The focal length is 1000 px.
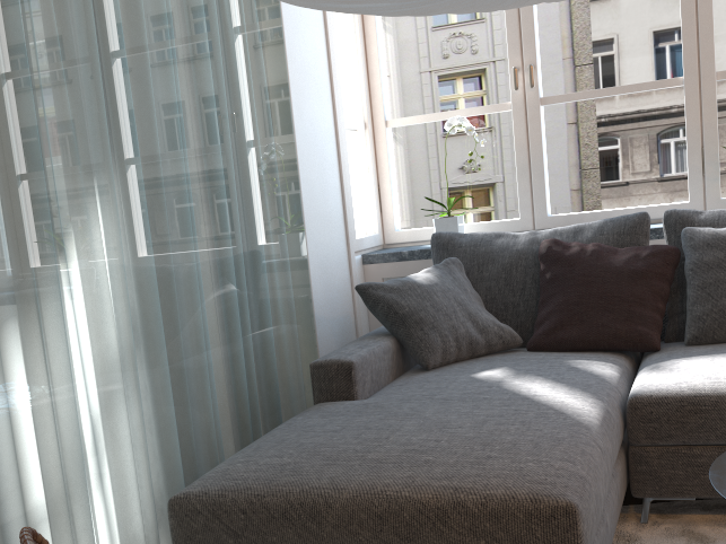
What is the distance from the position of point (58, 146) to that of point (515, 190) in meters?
59.9

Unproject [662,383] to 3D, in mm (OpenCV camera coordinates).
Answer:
(877, 331, 3005)

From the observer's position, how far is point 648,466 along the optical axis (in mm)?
2932

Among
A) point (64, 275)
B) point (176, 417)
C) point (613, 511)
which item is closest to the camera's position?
point (64, 275)

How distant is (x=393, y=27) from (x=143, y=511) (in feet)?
207

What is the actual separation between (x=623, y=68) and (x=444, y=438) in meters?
59.3

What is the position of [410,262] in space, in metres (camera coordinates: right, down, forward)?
(0.20, -0.04, 4.35)

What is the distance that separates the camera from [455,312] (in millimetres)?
3632

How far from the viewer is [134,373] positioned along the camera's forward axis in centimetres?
259

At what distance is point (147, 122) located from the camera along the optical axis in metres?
2.77

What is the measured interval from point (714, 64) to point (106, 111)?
2648 mm

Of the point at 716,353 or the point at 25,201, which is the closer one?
the point at 25,201

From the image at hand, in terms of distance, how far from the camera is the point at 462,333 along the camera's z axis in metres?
3.58

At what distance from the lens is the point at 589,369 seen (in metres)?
3.24

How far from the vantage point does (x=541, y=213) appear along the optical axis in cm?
447

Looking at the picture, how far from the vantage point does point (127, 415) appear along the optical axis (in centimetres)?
254

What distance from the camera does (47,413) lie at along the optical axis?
2.23 meters

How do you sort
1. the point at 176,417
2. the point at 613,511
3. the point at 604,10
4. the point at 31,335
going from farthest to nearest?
the point at 604,10 > the point at 176,417 > the point at 613,511 > the point at 31,335

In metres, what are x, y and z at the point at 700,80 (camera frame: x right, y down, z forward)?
(1.35, -0.76, 4.24)

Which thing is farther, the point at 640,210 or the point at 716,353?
the point at 640,210

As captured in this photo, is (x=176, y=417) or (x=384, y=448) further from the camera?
(x=176, y=417)

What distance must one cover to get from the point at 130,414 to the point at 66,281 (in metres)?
0.42

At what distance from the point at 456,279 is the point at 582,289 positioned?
1.50ft
